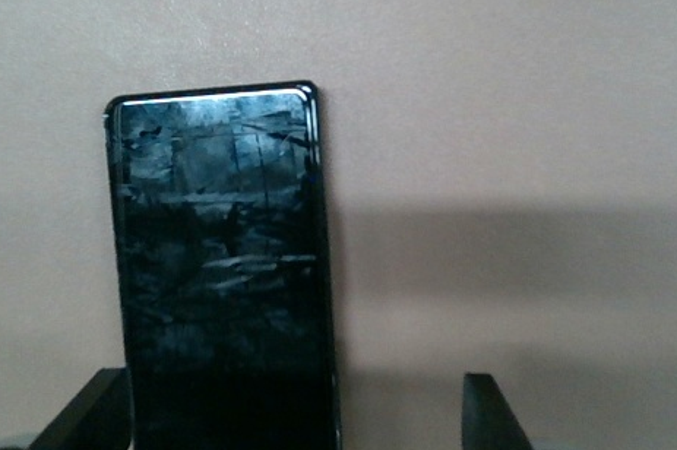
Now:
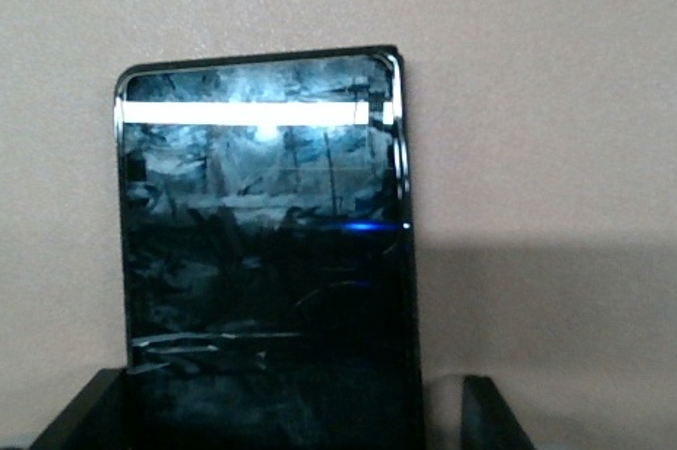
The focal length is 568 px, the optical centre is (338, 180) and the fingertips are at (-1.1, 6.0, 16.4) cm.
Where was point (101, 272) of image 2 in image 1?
[96, 238]
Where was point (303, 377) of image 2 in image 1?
[246, 324]
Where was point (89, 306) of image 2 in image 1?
[86, 267]
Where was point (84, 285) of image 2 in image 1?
[80, 247]
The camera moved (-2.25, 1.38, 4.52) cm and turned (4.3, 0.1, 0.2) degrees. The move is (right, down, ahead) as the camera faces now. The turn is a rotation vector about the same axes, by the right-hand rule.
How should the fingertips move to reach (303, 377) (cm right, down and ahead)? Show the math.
Same point in image 1: (246, 324)
Lens distortion: small
Corrected for the turn = (246, 324) rotated by (-4.3, -0.1, -0.2) degrees = (244, 371)
Shift in x = 244 - 303 = -59 px
Pixels from centre = 244 - 338 = -94 px
Depth = (focal length · move right - pixels from centre · move ahead) / shift = (568 · (-2.25) - (-94) · 4.52) / (-59) = (-1278 - (-424.88)) / (-59) = -853.12 / (-59) = 14.5 cm
Right of the camera = (x - centre x) · depth / focal length = (303 - 338) · 14.5 / 568 = -0.9 cm
Down from the camera = (y - centre y) · depth / focal length = (377 - 180) · 14.5 / 568 = 5.0 cm
Offset = (right, down, depth) - fingertips = (-0.9, 5.0, 14.5) - (-1.1, 6.0, 16.4) = (0.2, -1.0, -1.9) cm
Would the fingertips close on that exact spot? maybe
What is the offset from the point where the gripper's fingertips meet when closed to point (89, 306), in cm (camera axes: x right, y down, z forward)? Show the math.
Same point in image 1: (86, 267)
Lens distortion: small, but there's too little parallax to triangulate reliably
Estimated depth ≈ 14.9 cm
Right of the camera = (x - centre x) · depth / focal length = (89 - 338) · 14.9 / 568 = -6.5 cm
Down from the camera = (y - centre y) · depth / focal length = (306 - 180) · 14.9 / 568 = 3.3 cm
Offset = (right, down, depth) - fingertips = (-6.5, 3.3, 14.9) - (-1.1, 6.0, 16.4) = (-5.4, -2.7, -1.5) cm
Would the fingertips close on that exact spot? no
